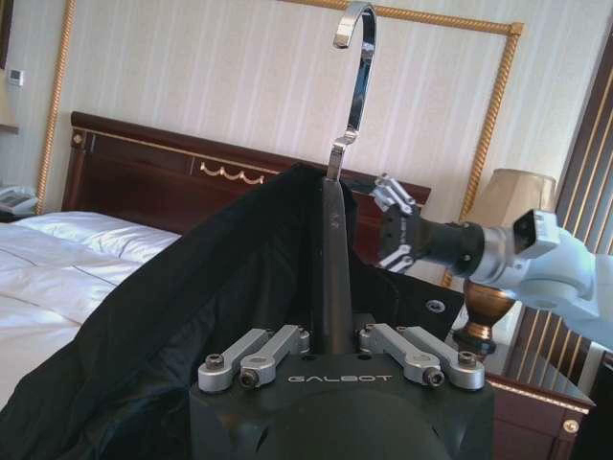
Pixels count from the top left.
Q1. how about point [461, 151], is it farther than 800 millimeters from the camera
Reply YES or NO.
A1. YES

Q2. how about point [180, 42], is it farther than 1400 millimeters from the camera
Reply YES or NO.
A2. YES

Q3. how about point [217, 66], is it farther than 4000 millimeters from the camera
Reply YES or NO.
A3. NO

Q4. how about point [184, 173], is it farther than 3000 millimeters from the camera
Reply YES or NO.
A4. NO

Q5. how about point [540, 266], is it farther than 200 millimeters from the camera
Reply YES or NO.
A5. YES

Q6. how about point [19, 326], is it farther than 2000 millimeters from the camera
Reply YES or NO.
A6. NO

